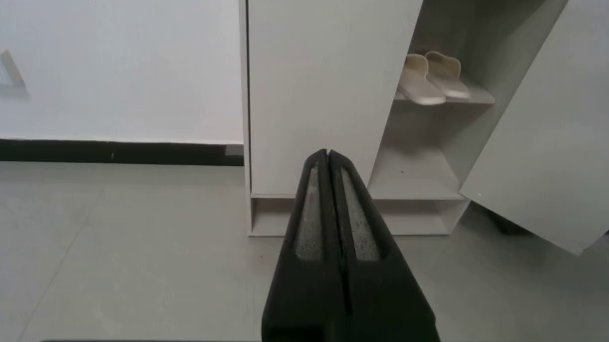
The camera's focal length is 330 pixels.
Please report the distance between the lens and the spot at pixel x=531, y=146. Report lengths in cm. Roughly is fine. Approx. 52 cm
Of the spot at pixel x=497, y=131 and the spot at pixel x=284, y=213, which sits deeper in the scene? The spot at pixel x=284, y=213
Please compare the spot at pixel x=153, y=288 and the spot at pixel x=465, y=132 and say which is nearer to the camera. The spot at pixel x=153, y=288
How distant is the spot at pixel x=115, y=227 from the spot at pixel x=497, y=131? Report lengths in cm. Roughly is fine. Approx. 74 cm
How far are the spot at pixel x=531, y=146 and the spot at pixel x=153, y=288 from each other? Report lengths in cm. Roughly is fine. Approx. 68 cm
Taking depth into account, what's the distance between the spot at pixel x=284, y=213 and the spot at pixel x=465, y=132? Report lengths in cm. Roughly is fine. Approx. 40 cm
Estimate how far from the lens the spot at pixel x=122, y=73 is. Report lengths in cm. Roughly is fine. Approx. 66 cm
